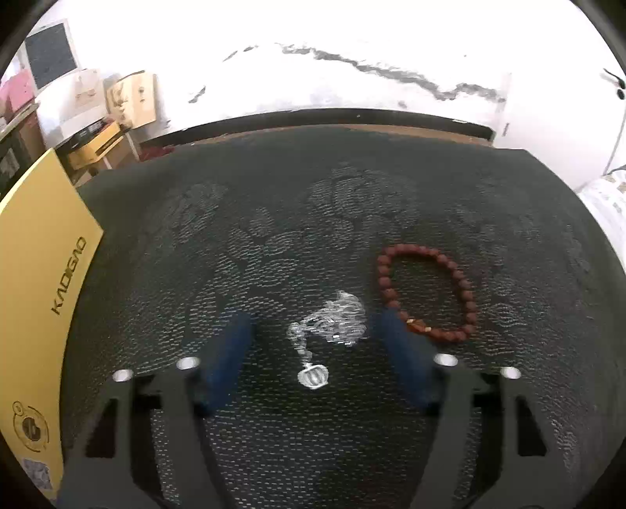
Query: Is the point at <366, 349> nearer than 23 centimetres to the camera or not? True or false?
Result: True
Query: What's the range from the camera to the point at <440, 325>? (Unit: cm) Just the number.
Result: 12
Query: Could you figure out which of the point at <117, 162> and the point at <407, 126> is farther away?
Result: point at <407, 126>
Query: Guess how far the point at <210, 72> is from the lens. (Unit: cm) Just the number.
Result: 97
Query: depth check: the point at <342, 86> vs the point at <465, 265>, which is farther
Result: point at <342, 86>
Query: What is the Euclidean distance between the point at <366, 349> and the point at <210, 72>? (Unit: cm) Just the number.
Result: 148
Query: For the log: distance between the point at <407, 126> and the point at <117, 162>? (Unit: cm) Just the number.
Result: 173
